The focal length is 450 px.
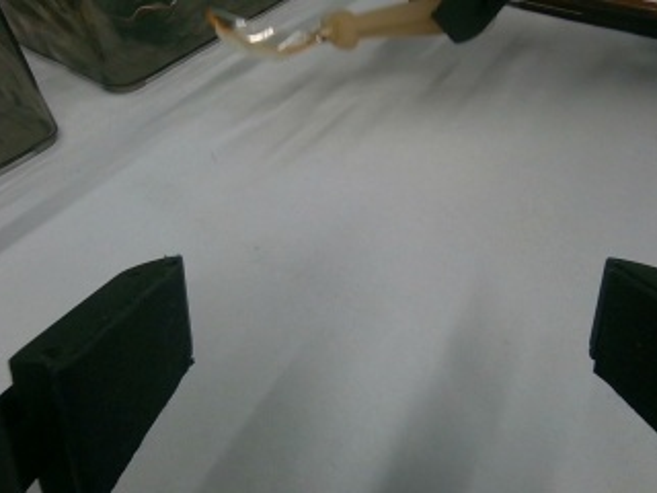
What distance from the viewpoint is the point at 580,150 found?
8.19 inches

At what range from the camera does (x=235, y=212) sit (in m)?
0.170

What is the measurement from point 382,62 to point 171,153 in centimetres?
12.6

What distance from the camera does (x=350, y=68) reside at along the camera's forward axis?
9.32 inches

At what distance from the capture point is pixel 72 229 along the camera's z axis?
0.525ft

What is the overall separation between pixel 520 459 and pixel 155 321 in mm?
106

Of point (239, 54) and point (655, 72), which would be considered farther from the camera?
point (655, 72)

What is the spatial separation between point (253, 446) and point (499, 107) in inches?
7.73

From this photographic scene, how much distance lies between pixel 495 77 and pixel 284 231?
0.161m

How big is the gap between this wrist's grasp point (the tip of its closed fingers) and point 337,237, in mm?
55

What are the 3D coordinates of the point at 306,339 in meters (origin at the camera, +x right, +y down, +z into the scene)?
(-0.007, 0.029, 0.140)

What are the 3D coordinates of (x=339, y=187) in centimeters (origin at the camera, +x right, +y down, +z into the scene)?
(0.5, -2.4, 18.1)

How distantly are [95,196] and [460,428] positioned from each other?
0.150m

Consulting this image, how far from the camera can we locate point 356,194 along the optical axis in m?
0.180

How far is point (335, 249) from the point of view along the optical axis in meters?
0.162

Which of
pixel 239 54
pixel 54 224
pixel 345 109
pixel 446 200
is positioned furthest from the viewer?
pixel 239 54

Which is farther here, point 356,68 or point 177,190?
point 356,68

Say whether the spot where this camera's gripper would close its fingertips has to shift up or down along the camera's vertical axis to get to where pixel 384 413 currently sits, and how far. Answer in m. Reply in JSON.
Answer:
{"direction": "down", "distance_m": 0.041}

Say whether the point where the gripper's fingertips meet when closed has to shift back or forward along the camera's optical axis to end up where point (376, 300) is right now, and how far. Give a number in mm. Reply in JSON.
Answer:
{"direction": "forward", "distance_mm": 37}

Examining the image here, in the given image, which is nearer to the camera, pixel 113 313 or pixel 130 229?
pixel 113 313

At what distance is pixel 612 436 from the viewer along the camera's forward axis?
12.7 cm

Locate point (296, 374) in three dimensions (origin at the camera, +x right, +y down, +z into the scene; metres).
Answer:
(-0.009, 0.038, 0.133)

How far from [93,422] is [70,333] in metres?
0.012

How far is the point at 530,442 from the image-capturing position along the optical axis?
124 millimetres

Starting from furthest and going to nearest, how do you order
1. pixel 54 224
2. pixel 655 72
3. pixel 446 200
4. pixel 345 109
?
pixel 655 72, pixel 345 109, pixel 446 200, pixel 54 224

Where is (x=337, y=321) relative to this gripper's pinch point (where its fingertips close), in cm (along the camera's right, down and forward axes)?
(-1.2, 1.7, 3.2)

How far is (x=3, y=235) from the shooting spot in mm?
156
